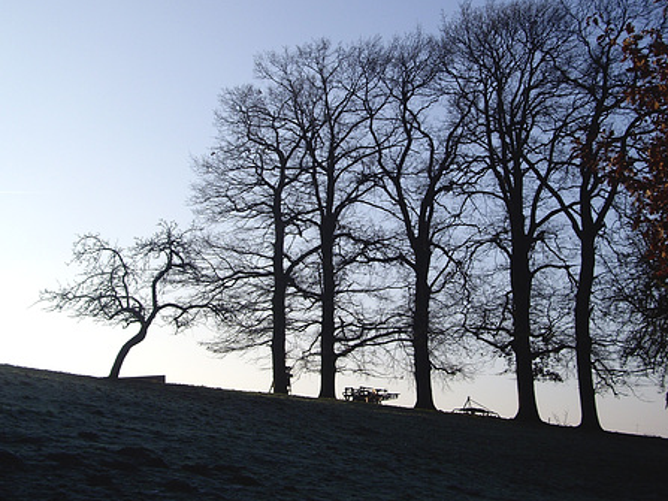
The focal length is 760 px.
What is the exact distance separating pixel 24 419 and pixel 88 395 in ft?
14.2

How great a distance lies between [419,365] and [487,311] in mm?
3325

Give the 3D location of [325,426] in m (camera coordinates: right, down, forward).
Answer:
(-0.19, 4.13, 17.95)

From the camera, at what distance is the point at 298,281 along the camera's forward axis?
2954cm

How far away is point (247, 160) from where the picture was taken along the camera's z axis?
30304 mm

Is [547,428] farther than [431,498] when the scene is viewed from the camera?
Yes

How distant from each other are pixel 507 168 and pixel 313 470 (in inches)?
719

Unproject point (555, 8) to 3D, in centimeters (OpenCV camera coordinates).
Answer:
(838, -918, 2790)

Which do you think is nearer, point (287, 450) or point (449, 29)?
point (287, 450)

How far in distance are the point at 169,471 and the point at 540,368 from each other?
61.2ft

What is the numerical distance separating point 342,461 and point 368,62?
21.3 metres

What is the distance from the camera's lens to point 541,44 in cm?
2804

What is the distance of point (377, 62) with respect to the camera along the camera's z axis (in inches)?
1244

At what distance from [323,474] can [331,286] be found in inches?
669

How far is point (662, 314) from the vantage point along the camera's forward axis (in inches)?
802

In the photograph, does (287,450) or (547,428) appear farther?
(547,428)

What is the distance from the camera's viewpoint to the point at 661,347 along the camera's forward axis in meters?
21.5

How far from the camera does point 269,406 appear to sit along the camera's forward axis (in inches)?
805

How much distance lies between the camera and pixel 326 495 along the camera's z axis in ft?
35.7

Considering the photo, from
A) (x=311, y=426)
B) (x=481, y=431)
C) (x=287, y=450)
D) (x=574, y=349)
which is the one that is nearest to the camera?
(x=287, y=450)

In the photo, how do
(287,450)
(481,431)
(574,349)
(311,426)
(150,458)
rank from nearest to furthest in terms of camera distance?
(150,458) < (287,450) < (311,426) < (481,431) < (574,349)

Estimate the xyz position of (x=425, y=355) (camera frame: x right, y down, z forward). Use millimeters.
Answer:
(3439, 3924, 28397)

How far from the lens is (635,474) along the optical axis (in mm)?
17784
